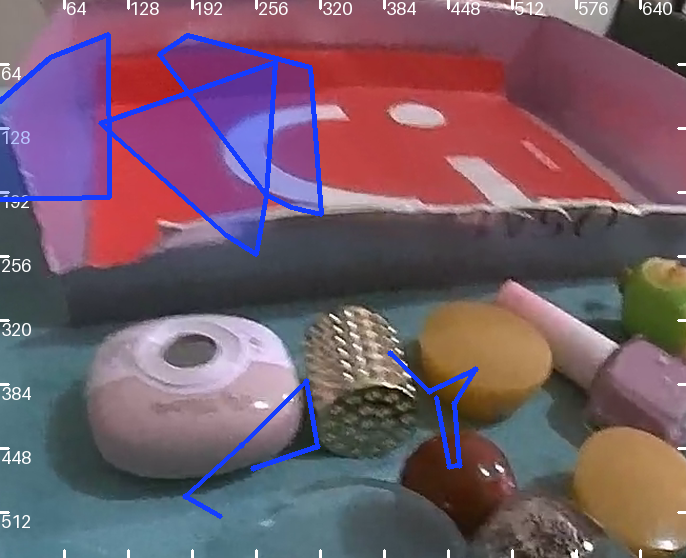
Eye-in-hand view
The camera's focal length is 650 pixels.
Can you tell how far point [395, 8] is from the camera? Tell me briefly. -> Roughly 382 millimetres.
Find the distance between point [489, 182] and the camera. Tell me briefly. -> Approximately 307 millimetres.
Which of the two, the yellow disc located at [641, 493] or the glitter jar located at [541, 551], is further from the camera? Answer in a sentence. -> It would be the yellow disc.
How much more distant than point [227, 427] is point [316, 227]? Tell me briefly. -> Roughly 43 millimetres farther from the camera.
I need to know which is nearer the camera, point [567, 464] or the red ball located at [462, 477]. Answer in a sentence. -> The red ball located at [462, 477] is in front.
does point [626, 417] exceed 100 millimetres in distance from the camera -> Yes
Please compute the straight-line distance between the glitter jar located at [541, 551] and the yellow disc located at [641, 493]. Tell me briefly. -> Looks like 41 millimetres.
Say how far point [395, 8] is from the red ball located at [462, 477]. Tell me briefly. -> Close to 330 millimetres.
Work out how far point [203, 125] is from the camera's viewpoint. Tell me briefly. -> 330 millimetres, roughly.
